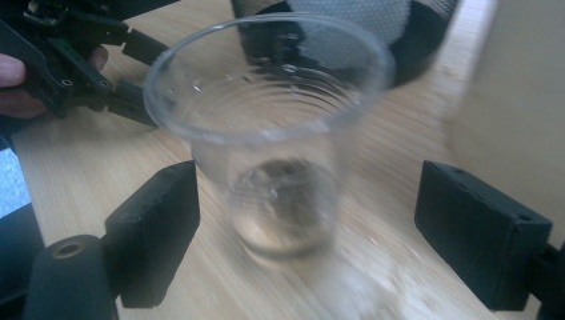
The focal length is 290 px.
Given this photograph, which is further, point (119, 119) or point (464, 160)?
point (119, 119)

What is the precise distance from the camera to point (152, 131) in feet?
0.72

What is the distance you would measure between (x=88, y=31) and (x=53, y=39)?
0.131 feet

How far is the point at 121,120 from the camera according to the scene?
234 millimetres

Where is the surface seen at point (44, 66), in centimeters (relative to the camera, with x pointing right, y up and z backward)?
(-14.0, 5.6, -17.0)

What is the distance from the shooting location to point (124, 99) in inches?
7.50

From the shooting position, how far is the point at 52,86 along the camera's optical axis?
171 mm

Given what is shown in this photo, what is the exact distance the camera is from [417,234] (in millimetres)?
141

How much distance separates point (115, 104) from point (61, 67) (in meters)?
0.04

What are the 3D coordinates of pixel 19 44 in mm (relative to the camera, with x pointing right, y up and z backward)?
(-151, 67, -166)

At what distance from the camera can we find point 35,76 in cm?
17.6

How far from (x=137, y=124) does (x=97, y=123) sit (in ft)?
0.12

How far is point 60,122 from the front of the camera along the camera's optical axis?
24.2cm

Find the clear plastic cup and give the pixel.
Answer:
[276, 140]

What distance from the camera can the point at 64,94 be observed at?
172 mm
